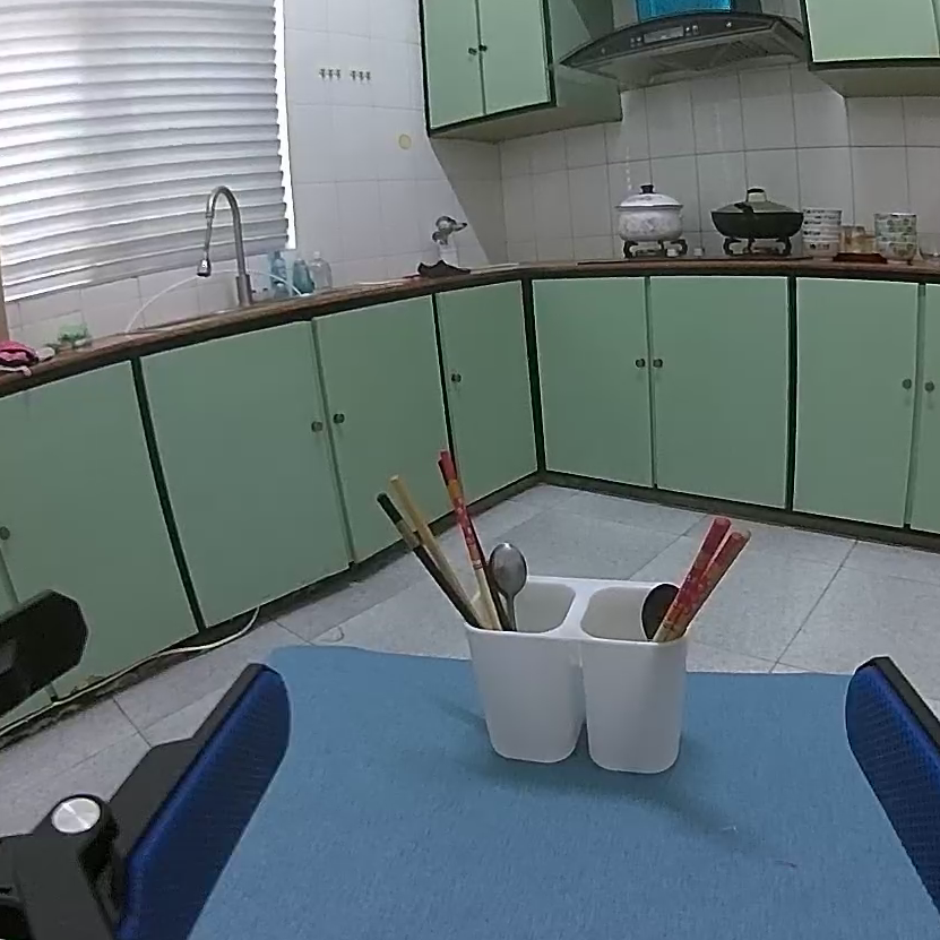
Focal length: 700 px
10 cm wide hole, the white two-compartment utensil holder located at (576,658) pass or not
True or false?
False.

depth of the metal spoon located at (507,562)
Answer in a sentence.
From the lens, the metal spoon located at (507,562) is about 50.3 cm away.

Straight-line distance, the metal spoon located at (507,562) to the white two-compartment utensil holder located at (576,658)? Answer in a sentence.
distance from the metal spoon located at (507,562) to the white two-compartment utensil holder located at (576,658) is roughly 9.6 cm

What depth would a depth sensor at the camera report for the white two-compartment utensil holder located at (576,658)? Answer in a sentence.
The camera sees the white two-compartment utensil holder located at (576,658) at a depth of 44.3 cm.

